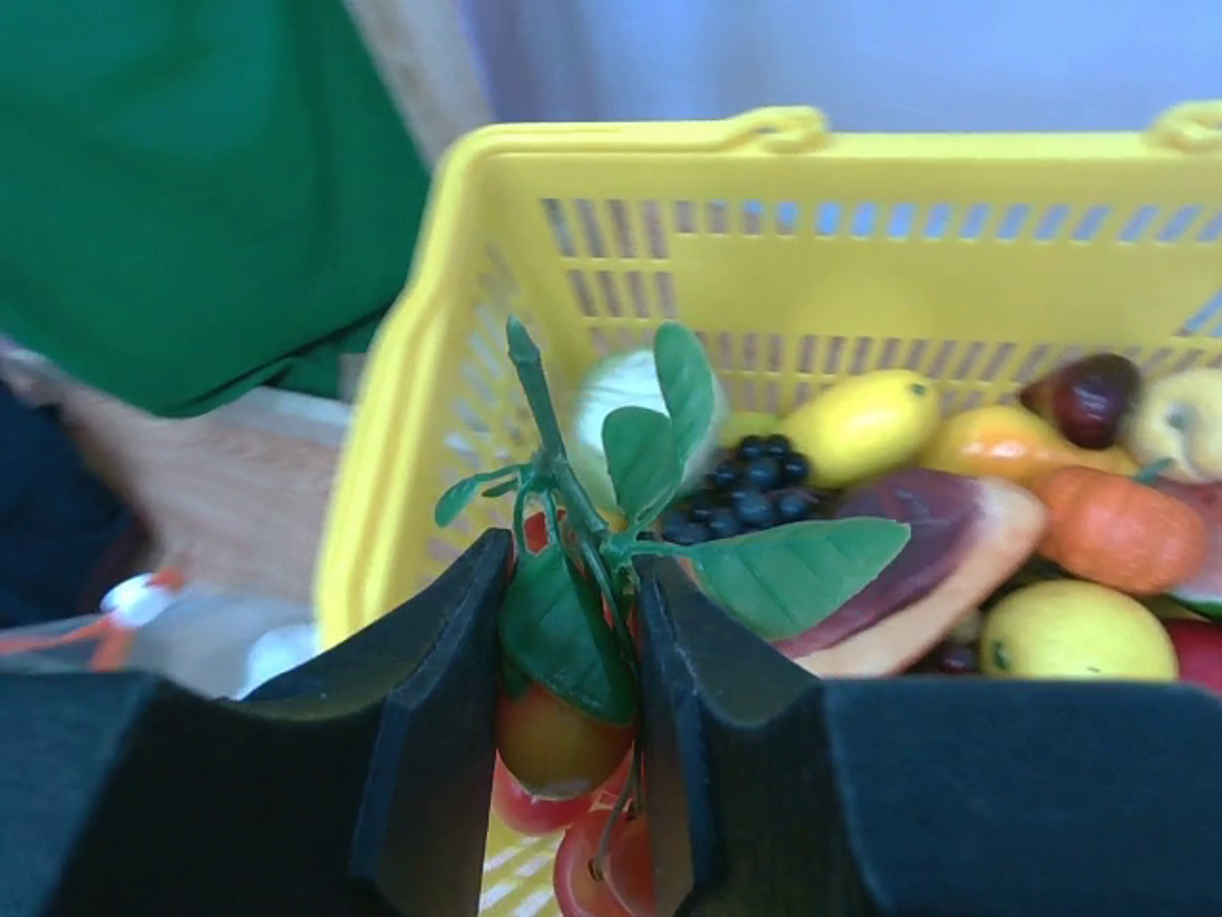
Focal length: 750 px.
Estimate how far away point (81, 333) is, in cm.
39.6
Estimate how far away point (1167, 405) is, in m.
0.38
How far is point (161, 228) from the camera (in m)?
0.40
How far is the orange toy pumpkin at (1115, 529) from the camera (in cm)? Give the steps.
Real size ≈ 5.3 cm
Edge pixels: (1099, 581), (1132, 477)
Apparent size = sqrt((1132 - 1099)^2 + (581 - 477)^2) = 109 px
Depth = focal length * real size / apparent size = 750 * 5.3 / 109 = 36.5 cm
